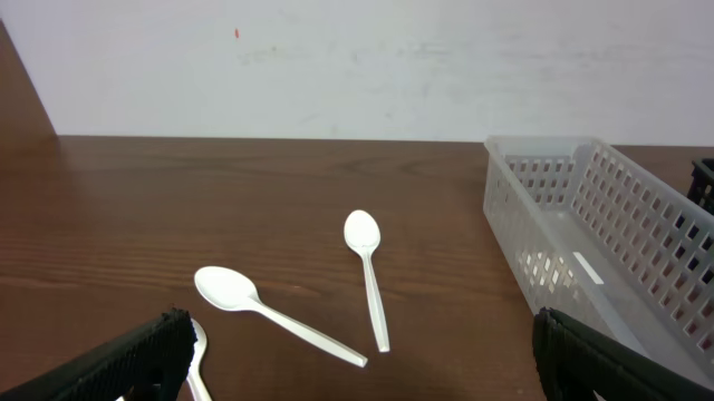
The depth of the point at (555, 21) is 0.509 m.
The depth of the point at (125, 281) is 0.334 m.
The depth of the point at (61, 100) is 0.602 m.
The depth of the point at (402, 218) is 0.421 m.
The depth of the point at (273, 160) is 0.549 m.
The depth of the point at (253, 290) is 0.315 m.
